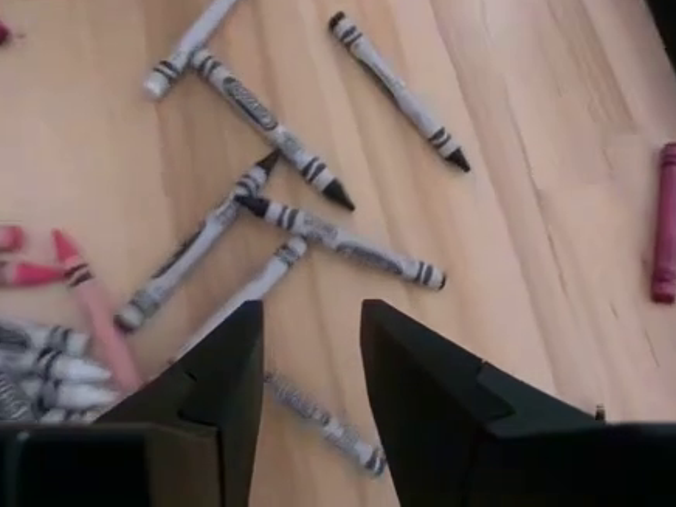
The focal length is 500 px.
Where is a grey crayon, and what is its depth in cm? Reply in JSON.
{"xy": [346, 33], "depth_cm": 22.6}
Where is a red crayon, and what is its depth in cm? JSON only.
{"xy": [673, 155], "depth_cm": 24.5}
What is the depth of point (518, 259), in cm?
22.0
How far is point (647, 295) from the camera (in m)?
0.229
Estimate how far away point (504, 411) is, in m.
0.060
